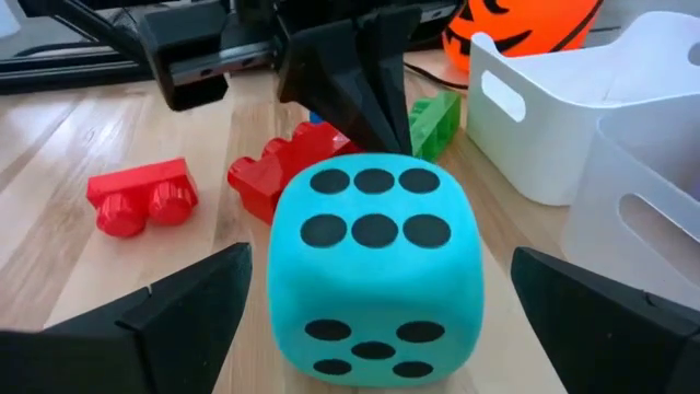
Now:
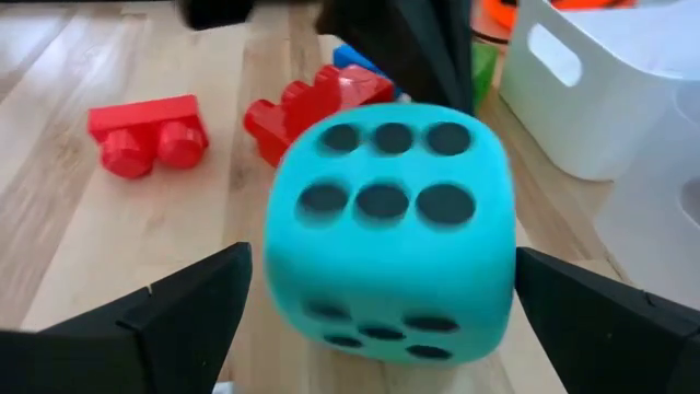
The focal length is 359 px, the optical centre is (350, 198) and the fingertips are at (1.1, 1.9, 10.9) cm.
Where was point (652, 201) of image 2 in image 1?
[599, 219]
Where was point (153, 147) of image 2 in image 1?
[145, 207]
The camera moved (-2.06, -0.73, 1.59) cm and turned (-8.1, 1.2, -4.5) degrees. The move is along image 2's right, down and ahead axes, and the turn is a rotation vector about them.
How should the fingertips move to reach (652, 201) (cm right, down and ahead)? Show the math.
Match in image 1: (599, 219)
Lens distortion: small
Without the rotation = (599, 219) rotated by (8.1, -1.2, 4.5) degrees = (587, 187)
Disparity in x = 587 − 652 = -65 px
Pixels from centre = 587 − 350 = 237 px
Depth = (focal length × move right − pixels from centre × move ahead) / disparity = (359 × (-2.06) − 237 × 1.59) / (-65) = (-739.54 − 376.83) / (-65) = -1116.37 / (-65) = 17.2 cm
Right of the camera ≈ 14.7 cm
Down from the camera ≈ 0.2 cm
Offset = (right, down, depth) − fingertips = (14.7, 0.2, 17.2) − (1.1, 1.9, 10.9) = (13.6, -1.7, 6.3) cm
Between the fingers? no
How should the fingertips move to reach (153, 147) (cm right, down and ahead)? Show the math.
Match in image 1: (145, 207)
Lens distortion: small
Without the rotation = (145, 207) rotated by (8.1, -1.2, 4.5) degrees = (135, 139)
Disparity in x = 135 − 153 = -18 px
Pixels from centre = 135 − 350 = -215 px
Depth = (focal length × move right − pixels from centre × move ahead) / disparity = (359 × (-2.06) − (-215) × 1.59) / (-18) = (-739.54 − (-341.85)) / (-18) = -397.69 / (-18) = 22.1 cm
Right of the camera = (x − centre x) × depth / focal length = (153 − 350) × 22.1 / 359 = -12.1 cm
Down from the camera = (y − centre y) × depth / focal length = (147 − 198) × 22.1 / 359 = -3.1 cm
Offset = (right, down, depth) − fingertips = (-12.1, -3.1, 22.1) − (1.1, 1.9, 10.9) = (-13.2, -5.0, 11.2) cm
Between the fingers? no
